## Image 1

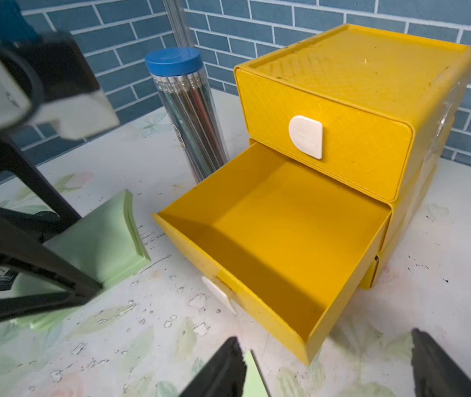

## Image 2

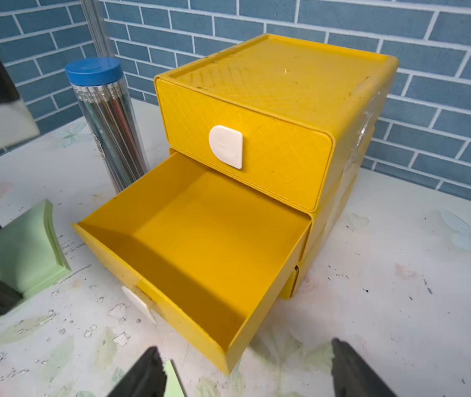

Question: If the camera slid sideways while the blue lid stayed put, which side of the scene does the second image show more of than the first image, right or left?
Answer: right

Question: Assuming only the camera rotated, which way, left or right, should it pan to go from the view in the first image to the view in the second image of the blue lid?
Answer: right

